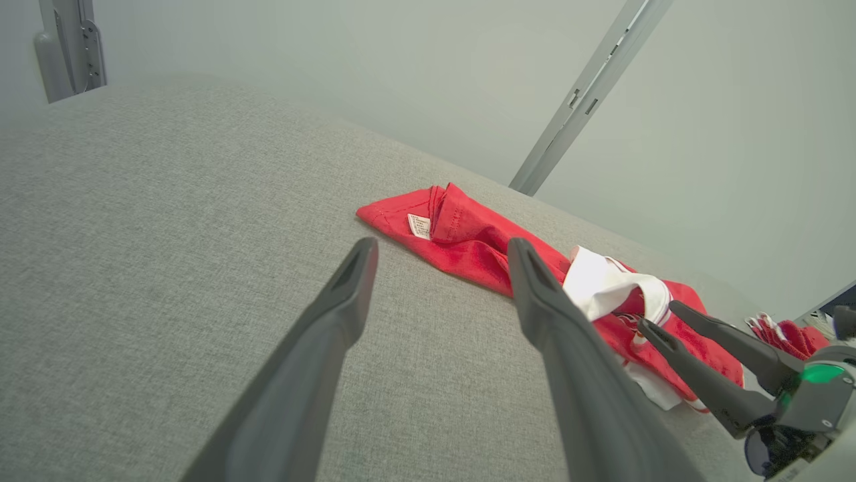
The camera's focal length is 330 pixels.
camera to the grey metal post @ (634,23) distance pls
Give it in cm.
60.3
